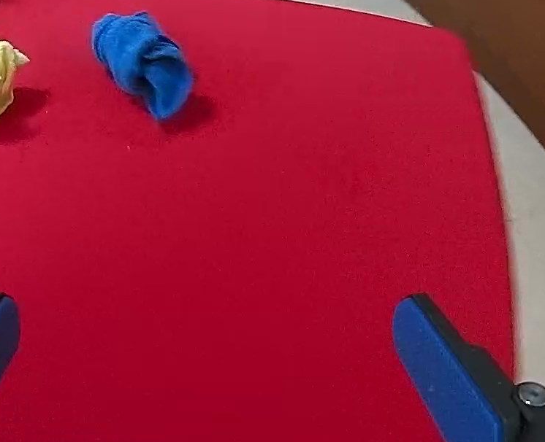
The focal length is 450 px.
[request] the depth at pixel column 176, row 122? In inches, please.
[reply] 11.4 in.
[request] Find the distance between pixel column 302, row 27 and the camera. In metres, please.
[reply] 0.391 m.
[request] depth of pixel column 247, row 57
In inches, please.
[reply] 13.7 in.
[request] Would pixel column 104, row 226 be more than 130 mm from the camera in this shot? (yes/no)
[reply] Yes.
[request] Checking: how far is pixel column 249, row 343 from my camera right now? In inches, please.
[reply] 7.9 in.
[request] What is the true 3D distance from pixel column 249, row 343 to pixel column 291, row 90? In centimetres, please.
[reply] 19.7 cm.
